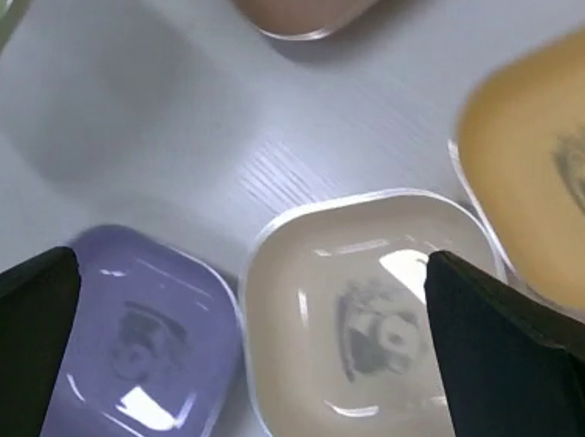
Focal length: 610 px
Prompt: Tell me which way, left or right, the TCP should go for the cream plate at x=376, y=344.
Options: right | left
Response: right

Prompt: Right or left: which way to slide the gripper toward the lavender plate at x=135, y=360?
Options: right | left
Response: left

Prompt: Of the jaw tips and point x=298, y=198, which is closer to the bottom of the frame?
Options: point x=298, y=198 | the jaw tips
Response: the jaw tips

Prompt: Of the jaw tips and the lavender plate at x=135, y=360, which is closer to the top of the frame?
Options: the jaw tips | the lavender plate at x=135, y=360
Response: the jaw tips

